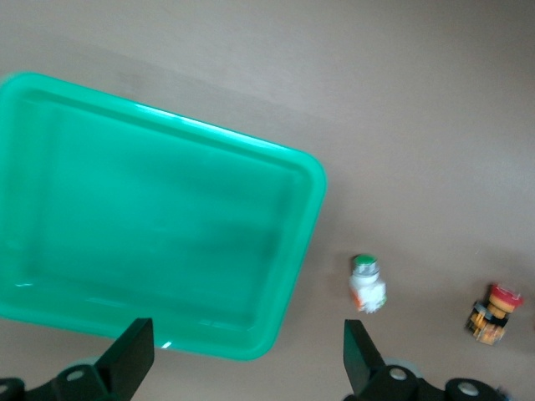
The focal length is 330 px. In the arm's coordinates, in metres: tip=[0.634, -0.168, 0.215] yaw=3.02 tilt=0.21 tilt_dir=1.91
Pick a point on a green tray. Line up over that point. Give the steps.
Green tray: pixel (142, 210)
Where the gripper would land: (243, 205)
Gap right in the image ≈ -0.115 m
Gap up in the image ≈ -0.001 m
Image right, in the arm's axes = (cos(yaw), sin(yaw)) = (cos(3.02), sin(3.02)) = (-0.993, 0.121)
Image up, in the arm's axes = (-sin(yaw), cos(yaw)) = (-0.121, -0.993)
Move = gap right × image right + gap up × image up = -0.115 × (-0.993, 0.121) + (-0.001) × (-0.121, -0.993) = (0.114, -0.013) m
New position = tip + move = (0.634, -0.168) + (0.114, -0.013) = (0.748, -0.181) m
Length of the move = √(0.114² + (-0.013)²) = 0.115 m
Lined up to begin with (within 0.02 m)? 0.115 ≥ 0.02, so no
